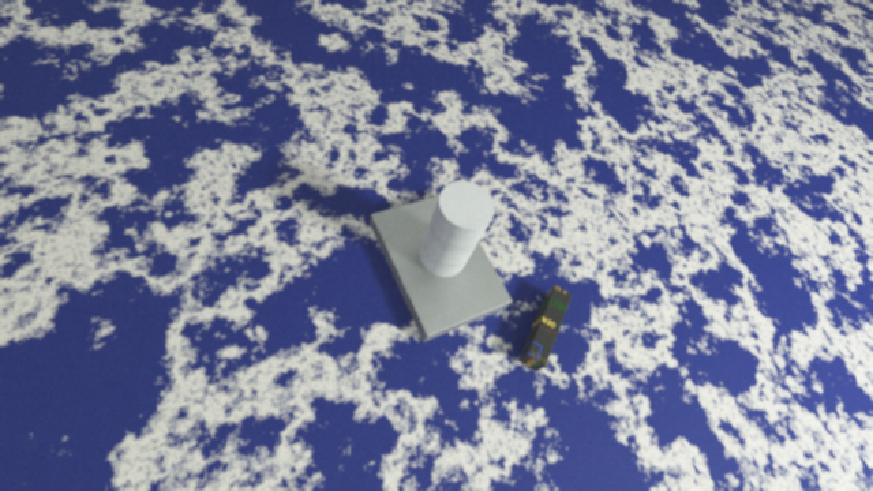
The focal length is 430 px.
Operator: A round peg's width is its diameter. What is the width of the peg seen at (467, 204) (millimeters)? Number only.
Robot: 34
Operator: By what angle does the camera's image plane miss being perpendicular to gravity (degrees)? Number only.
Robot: 32
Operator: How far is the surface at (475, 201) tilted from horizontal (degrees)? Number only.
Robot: 0
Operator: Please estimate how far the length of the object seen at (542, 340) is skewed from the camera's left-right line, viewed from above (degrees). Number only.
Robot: 62
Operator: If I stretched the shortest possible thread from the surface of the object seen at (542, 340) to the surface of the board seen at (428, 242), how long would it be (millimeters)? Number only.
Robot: 22
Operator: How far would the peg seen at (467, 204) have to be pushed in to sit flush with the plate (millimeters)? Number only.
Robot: 66
